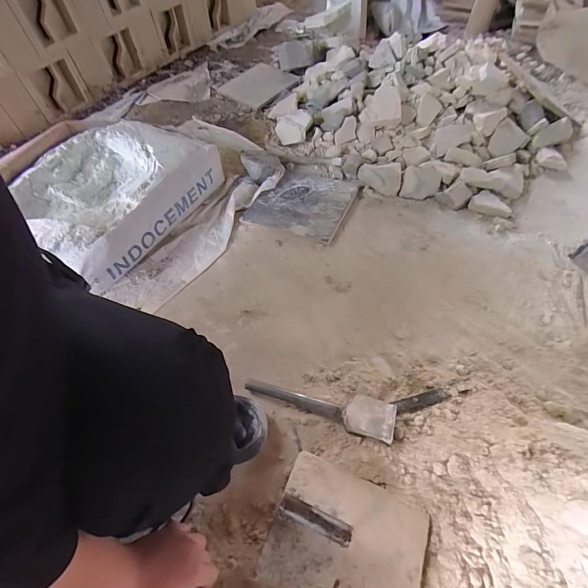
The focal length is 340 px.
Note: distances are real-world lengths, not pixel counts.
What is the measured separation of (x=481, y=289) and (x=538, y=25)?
4.577 feet

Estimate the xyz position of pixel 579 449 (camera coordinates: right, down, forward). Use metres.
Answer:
(0.368, 0.200, 0.433)

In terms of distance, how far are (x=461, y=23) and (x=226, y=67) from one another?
3.714 feet

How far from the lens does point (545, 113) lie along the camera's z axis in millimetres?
1018

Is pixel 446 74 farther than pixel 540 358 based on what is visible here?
Yes

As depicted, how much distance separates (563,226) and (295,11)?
1799 mm

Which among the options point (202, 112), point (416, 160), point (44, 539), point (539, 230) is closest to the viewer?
point (44, 539)

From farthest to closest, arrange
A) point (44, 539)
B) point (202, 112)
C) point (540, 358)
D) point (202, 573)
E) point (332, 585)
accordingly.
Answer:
point (202, 112), point (540, 358), point (332, 585), point (202, 573), point (44, 539)

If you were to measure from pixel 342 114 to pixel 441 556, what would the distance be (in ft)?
3.491

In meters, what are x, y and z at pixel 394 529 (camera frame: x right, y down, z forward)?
(0.141, 0.332, 0.474)

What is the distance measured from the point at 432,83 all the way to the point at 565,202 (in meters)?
0.523

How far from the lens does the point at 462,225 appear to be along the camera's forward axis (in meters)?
0.857

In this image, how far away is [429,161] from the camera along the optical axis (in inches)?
37.66

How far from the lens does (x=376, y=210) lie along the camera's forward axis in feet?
2.988

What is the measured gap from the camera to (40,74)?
113.3 cm

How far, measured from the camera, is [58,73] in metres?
1.147

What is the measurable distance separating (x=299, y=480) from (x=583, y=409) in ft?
1.646

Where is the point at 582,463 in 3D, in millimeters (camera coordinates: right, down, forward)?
(358, 210, 418)

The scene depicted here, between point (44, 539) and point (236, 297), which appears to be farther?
point (236, 297)

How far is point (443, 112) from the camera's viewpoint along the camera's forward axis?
102.2 centimetres

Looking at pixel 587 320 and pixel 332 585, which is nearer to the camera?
pixel 332 585

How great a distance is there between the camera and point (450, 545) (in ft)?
1.518

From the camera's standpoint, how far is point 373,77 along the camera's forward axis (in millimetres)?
1111
